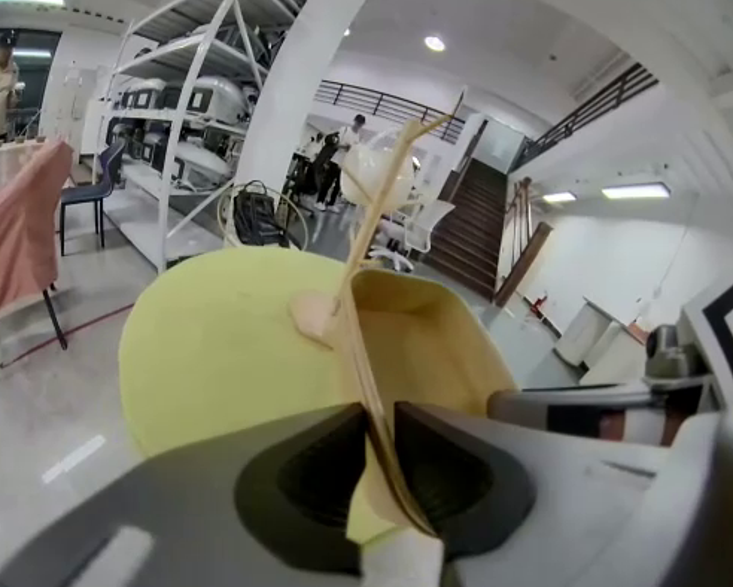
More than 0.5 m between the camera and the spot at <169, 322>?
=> No.
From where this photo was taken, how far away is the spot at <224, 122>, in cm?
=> 98.9 cm.
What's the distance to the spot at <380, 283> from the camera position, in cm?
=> 17.9 cm.
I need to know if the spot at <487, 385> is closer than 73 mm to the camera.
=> No.
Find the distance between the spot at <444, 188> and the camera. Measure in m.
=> 2.542 m.
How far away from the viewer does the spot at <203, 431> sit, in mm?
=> 177 mm.
